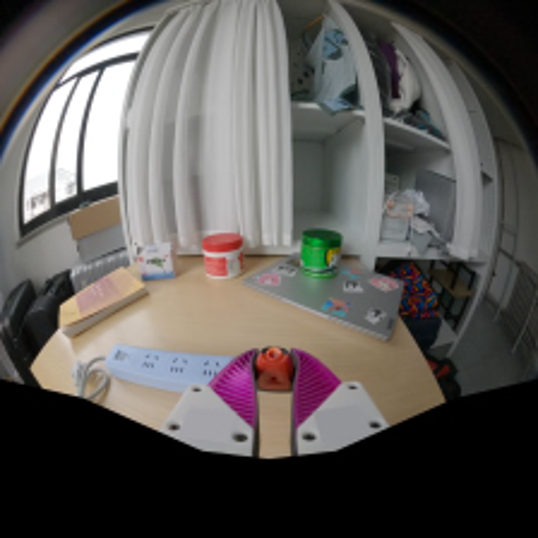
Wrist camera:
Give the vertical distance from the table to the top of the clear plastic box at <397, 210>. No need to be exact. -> Around 19 centimeters
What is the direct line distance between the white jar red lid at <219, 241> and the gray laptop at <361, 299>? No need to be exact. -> Around 32 centimeters
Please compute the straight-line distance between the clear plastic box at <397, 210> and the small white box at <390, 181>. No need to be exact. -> Around 46 centimeters
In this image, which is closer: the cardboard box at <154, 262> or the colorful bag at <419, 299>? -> The cardboard box
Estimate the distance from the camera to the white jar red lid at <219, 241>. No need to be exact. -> Around 46 centimeters
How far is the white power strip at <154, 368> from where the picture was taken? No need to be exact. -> Around 20 centimeters
